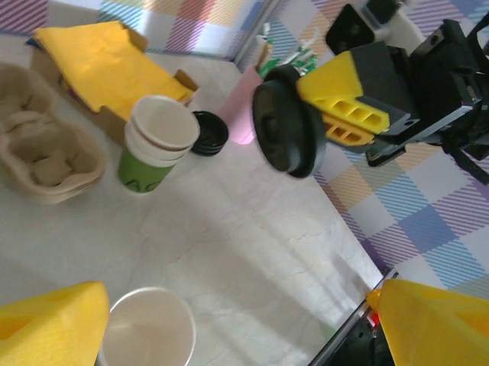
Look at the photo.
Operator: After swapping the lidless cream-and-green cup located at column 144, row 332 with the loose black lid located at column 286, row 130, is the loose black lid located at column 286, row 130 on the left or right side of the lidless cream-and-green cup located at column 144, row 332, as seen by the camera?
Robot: left
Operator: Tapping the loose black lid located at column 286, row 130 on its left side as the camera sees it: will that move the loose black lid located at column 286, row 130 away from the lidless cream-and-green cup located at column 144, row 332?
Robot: yes
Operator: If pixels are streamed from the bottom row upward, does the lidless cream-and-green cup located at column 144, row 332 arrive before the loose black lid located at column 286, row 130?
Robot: yes
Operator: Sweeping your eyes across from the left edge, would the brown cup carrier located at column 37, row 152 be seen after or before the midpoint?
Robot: before
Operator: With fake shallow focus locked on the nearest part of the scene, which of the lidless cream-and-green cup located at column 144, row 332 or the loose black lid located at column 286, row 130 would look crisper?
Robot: the loose black lid
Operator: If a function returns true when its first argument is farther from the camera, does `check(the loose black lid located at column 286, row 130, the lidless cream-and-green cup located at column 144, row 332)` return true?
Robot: no
